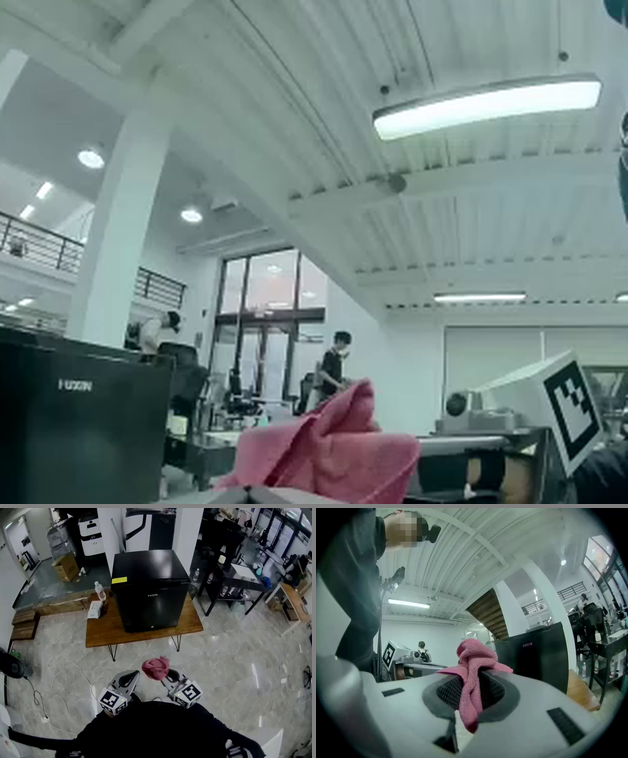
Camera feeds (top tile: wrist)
**Please identify which of point (93, 488) and point (117, 163) is nearest the camera.**
Point (93, 488).

**How far do you reckon point (36, 342) is from point (117, 163), in centimetres?**
150 centimeters.

**Can you see whether point (264, 167) or point (26, 345) is farther from the camera?**
Point (264, 167).

**Depth-wise, which is further back, point (115, 224) or point (379, 214)?**
Point (379, 214).

**Distance of point (36, 342) from the lens, in centimetres?**
31 centimeters.

**Quick check: how far is point (379, 214) from point (26, 345), in centimetres?**
318 centimeters.

